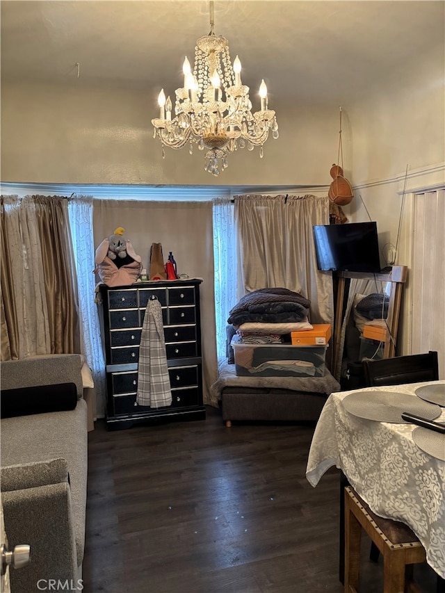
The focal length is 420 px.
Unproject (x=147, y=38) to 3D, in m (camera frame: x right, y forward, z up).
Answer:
(-0.46, 2.54, 1.58)

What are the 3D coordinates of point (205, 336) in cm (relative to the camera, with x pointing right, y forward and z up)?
(-17, 413, -40)

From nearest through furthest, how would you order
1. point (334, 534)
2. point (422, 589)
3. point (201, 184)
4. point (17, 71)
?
point (422, 589)
point (334, 534)
point (17, 71)
point (201, 184)

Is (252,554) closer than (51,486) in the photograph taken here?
No

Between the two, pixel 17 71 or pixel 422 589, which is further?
pixel 17 71

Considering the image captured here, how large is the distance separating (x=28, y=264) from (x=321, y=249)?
263 cm

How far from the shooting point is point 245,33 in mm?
2504

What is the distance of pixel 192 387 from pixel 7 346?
1.61 metres

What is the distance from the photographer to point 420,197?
3096 millimetres

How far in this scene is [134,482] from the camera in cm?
284

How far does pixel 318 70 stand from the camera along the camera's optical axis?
3.05 m

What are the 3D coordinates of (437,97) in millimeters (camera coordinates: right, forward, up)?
(1463, 2828, 1352)

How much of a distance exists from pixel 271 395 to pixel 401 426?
6.82ft

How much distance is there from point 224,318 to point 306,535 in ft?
7.36

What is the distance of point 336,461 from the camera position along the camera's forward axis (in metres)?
2.00

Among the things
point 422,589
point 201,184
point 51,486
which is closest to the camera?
point 51,486

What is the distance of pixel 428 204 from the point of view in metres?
3.02

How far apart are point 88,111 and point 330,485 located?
343 centimetres

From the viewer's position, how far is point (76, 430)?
2.64 meters

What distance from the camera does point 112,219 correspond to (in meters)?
3.85

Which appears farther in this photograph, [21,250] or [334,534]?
[21,250]

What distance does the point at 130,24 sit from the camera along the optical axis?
2381 millimetres

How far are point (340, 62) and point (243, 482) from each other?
117 inches
